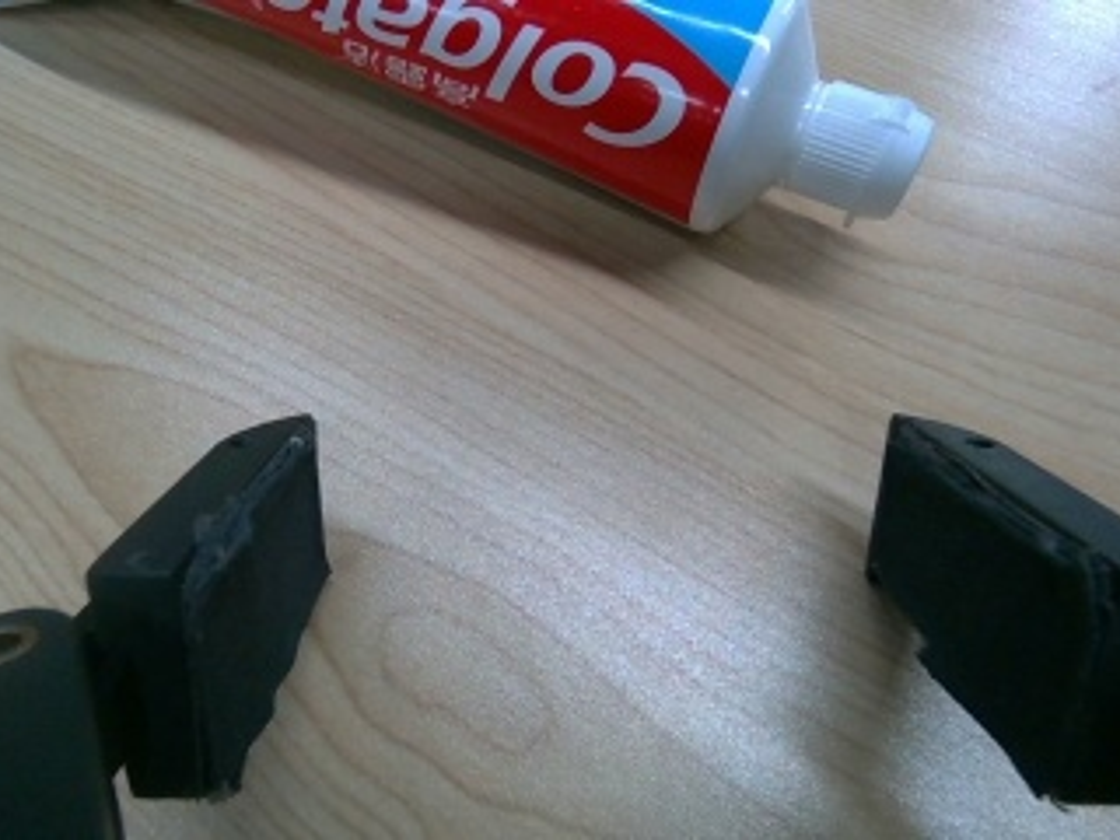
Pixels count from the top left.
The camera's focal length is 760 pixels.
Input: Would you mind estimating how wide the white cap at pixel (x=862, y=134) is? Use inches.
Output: 0.7 in
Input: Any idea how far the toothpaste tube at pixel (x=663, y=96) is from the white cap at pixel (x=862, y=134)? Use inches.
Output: 1.2 in
